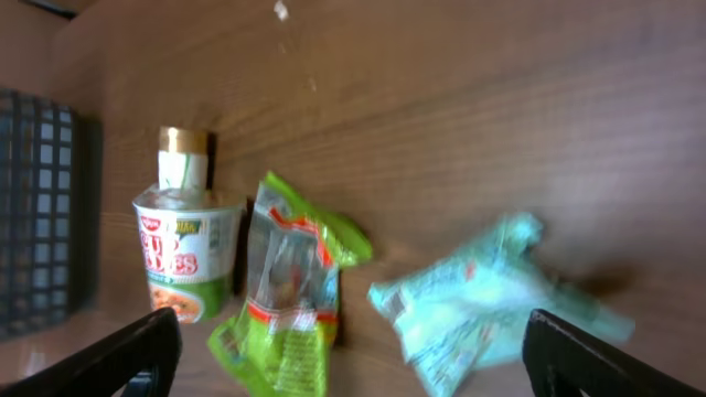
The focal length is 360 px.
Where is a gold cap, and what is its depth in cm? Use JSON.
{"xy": [184, 141], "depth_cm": 36.5}
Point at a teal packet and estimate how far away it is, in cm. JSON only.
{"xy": [457, 308], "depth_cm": 19.4}
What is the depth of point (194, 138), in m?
0.371
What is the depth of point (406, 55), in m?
0.257
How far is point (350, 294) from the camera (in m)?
0.279
